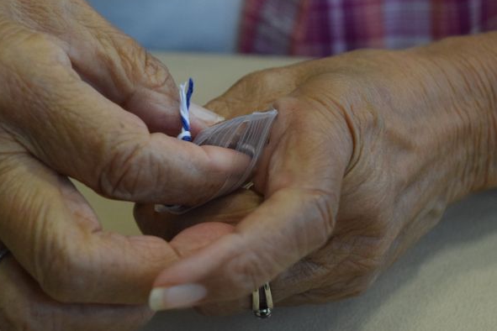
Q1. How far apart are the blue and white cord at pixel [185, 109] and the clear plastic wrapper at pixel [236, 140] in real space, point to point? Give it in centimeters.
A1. 2.0

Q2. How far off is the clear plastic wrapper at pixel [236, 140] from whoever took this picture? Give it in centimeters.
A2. 36.7

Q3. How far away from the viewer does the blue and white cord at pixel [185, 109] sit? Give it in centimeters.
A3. 36.7

